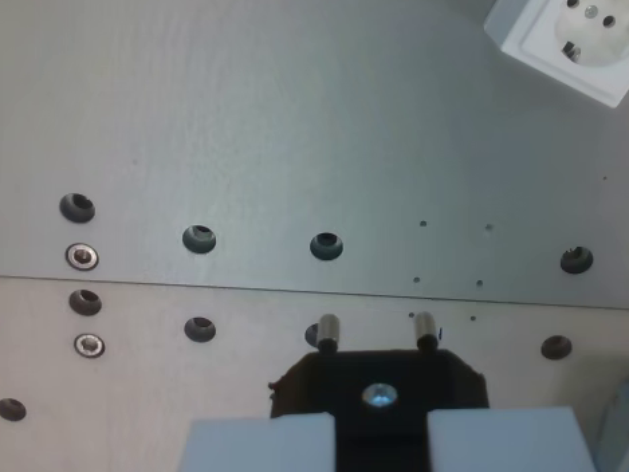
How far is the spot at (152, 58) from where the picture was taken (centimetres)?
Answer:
40.6 centimetres
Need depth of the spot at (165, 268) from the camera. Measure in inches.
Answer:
18.3 inches
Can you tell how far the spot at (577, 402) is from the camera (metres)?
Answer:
0.499 metres
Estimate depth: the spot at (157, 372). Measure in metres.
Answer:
0.502 metres
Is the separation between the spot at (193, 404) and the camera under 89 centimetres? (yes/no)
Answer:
yes
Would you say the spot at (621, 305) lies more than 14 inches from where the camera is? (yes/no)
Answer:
yes
